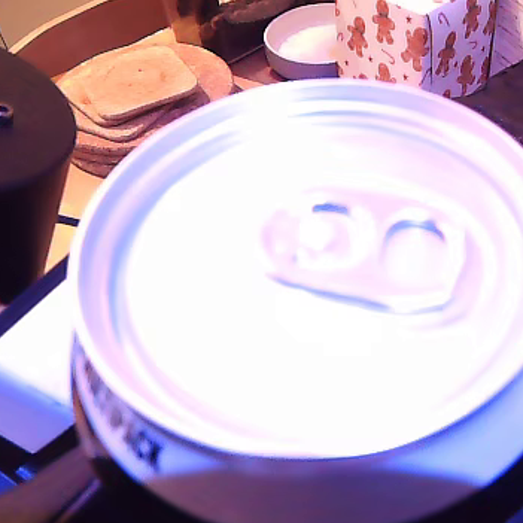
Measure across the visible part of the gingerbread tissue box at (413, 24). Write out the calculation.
Actual size ≈ 14.4 cm
Endpoints: (337, 16), (492, 33)
Apparent size = √((492 - 337)² + (33 - 16)²) = 156 px
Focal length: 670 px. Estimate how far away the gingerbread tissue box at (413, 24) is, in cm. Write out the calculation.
Distance from the camera = focal length × actual size / apparent size = 670 × 14.4 / 156 = 61.8 cm
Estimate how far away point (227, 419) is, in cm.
7.2
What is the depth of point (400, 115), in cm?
10.2
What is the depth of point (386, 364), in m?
0.076
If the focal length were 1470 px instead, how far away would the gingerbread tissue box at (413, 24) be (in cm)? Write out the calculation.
Distance from the camera = focal length × actual size / apparent size = 1470 × 14.4 / 156 = 135.7 cm
